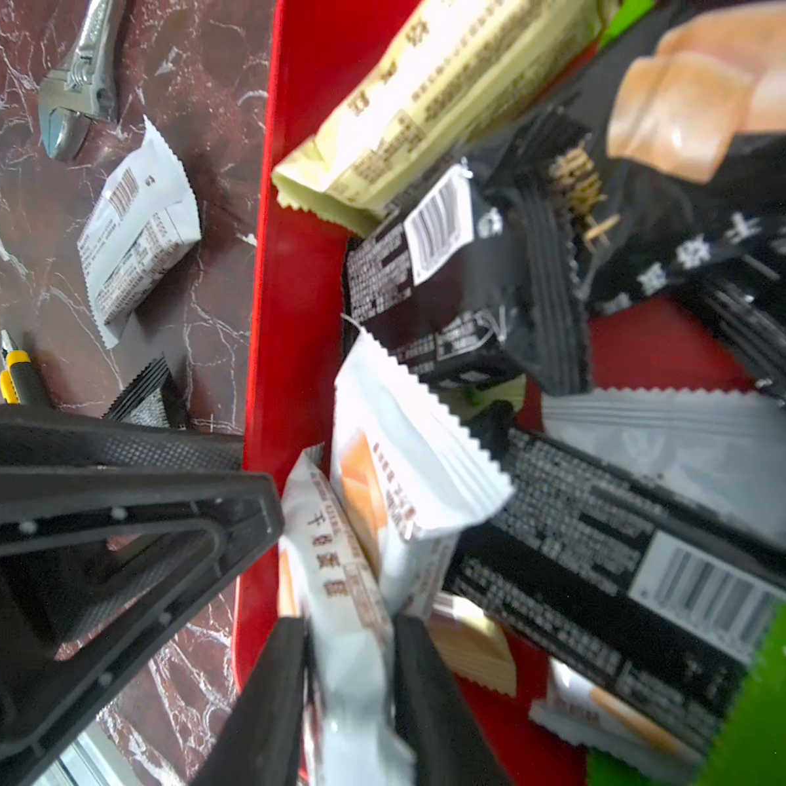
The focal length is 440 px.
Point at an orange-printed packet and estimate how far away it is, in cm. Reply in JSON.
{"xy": [420, 484], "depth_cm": 8.8}
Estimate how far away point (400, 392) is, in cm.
10.0
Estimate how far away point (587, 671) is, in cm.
9.9
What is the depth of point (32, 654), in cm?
9.9
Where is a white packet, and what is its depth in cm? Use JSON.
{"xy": [141, 233], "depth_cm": 19.6}
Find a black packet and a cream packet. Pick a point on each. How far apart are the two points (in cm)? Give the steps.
Black packet: pixel (603, 566), depth ≈ 9.5 cm
Cream packet: pixel (472, 56), depth ≈ 8.5 cm
Offset in the image plane ≈ 10.0 cm
Depth offset = 9.5 - 8.5 = 1.0 cm
Total distance = sqrt(offset in the image plane^2 + depth offset^2) = sqrt(10.0^2 + 1.0^2) = 10.0 cm
